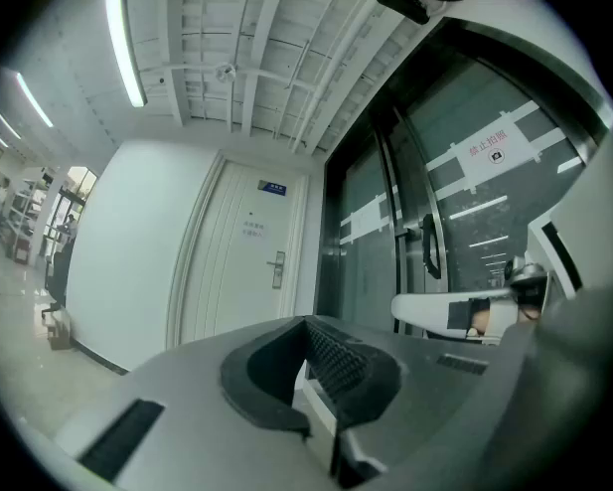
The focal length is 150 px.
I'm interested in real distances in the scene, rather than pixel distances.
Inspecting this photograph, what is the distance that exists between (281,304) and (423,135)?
5.197 feet

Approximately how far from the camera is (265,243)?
4.363ft

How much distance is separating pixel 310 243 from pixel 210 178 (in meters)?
1.17

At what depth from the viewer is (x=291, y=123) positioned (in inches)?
56.48

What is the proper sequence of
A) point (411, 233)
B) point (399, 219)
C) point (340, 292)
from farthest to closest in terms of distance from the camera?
point (340, 292) > point (399, 219) > point (411, 233)

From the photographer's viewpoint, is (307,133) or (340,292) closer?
(340,292)

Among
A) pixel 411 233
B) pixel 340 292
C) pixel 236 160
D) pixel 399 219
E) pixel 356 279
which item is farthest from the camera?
pixel 236 160

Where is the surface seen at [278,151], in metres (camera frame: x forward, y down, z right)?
(1.542, -1.085, -0.319)

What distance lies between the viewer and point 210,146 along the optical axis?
1.29 meters

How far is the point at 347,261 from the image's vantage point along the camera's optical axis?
3.920 ft

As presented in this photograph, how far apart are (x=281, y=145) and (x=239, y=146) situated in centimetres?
48.7

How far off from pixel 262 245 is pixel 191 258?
645 millimetres

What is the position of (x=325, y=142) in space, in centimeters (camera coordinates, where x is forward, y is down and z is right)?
(164.9, -128.9, 23.9)

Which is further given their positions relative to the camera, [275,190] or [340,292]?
[275,190]

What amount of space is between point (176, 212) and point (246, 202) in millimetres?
668

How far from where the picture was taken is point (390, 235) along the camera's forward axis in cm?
72.0

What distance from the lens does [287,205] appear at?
147.0 centimetres

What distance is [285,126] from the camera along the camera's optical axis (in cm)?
147.8

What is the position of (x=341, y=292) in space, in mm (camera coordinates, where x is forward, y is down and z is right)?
(1187, 389, 286)

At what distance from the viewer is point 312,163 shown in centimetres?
165.0

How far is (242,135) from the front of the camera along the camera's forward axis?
1444 millimetres

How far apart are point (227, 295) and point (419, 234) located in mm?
1401

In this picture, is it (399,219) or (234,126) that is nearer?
(399,219)
